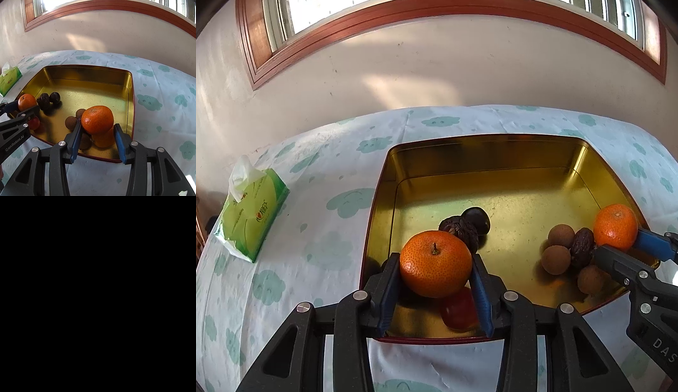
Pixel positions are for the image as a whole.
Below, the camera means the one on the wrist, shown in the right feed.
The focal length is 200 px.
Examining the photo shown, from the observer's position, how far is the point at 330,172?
0.269 m

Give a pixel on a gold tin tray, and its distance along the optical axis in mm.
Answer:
[484, 182], 214 mm

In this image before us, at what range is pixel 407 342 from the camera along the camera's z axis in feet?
0.257

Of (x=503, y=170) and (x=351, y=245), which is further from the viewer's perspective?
(x=503, y=170)

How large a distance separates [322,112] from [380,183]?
1.747 ft

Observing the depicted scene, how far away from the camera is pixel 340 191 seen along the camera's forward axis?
0.234 metres

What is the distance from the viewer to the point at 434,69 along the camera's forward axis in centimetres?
42.3

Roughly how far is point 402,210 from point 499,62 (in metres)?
0.450

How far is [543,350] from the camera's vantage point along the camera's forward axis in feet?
0.303

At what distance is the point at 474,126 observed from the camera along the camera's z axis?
31.0 centimetres

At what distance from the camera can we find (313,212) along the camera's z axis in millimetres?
213

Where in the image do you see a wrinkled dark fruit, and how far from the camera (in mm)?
(460, 230), 137 mm

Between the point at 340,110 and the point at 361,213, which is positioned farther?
the point at 340,110

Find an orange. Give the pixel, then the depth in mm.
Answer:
[435,268], 93 mm

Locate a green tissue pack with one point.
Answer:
(251, 211)

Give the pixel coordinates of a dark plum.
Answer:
(476, 219)

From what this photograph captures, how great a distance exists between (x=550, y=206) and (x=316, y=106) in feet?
2.141

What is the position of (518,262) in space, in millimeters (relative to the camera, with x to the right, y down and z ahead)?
(69, 55, 147)

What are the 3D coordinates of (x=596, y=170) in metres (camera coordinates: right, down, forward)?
(0.185, -0.032, 0.168)

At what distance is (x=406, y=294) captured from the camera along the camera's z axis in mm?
137

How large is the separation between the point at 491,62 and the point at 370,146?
0.366 meters

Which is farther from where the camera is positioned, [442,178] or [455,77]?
[455,77]

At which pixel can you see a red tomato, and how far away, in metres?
(460, 310), 0.104 metres
